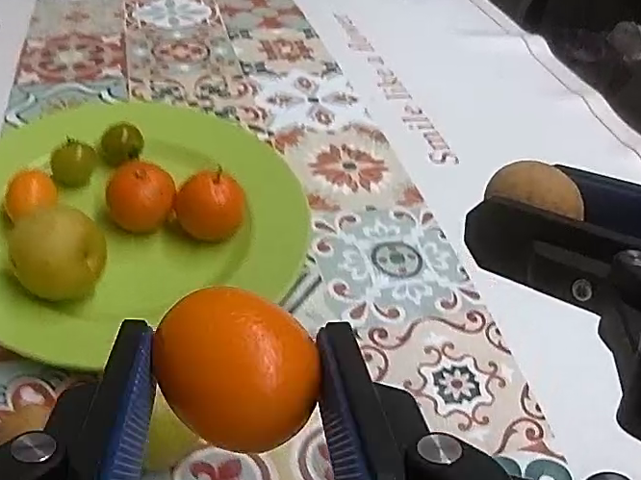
<question>If this photo were flipped top-to-bottom, on which side of centre would the yellow pear be: left or right?</question>
<answer>Left</answer>
<question>Which is horizontally closer to the right edge of the image, the yellow pear or the orange at column 240, row 367?</question>
<answer>The orange</answer>
